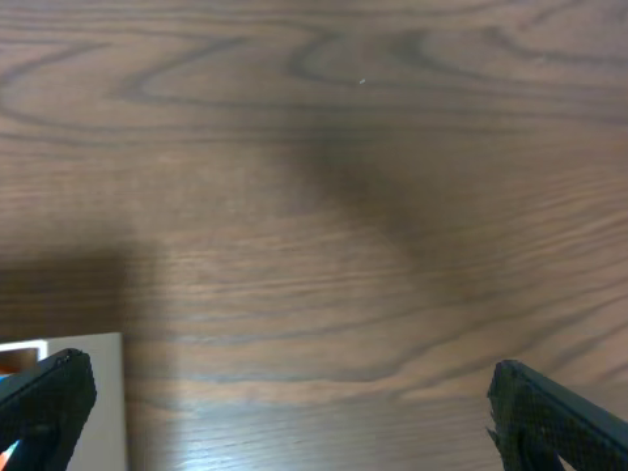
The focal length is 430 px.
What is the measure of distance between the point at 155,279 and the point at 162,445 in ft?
0.36

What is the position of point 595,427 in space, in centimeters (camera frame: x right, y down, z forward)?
(4.4, 3.0, 6.8)

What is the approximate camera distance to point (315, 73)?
0.34m

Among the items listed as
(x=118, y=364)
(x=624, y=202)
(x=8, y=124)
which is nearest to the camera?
(x=118, y=364)

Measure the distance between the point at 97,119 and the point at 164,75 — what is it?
6.2 cm

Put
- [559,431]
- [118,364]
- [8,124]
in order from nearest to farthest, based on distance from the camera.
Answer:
[559,431]
[118,364]
[8,124]

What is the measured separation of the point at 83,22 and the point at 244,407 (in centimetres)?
32.4

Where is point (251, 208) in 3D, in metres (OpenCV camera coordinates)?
(-0.046, -0.020, 0.312)

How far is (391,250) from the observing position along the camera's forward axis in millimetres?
315

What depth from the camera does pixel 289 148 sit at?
12.78 inches

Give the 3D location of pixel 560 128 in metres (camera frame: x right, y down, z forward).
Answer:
(0.196, -0.085, 0.348)

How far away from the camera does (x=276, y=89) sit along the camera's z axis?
33.4cm

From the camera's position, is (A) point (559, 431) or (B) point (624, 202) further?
(B) point (624, 202)

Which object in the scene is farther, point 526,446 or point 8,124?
point 8,124

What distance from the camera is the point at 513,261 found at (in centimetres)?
32.2

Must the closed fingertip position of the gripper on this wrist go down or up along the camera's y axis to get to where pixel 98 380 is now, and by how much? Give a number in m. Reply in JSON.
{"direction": "down", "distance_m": 0.050}

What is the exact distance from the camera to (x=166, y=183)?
1.018 ft

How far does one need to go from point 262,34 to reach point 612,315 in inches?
13.47

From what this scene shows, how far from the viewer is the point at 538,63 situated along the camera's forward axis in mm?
360

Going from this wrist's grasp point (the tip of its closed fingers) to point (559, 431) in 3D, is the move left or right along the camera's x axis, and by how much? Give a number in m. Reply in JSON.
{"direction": "right", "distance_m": 0.049}

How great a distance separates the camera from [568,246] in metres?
0.33

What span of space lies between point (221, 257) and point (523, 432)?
243 mm

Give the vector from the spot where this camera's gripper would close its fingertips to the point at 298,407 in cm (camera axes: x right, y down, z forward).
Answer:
(-0.4, 8.2, 19.2)

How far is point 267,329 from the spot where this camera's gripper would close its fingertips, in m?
0.20

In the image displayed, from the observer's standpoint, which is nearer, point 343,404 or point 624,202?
point 343,404

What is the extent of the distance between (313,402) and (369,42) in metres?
0.28

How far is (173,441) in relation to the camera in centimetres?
27.5
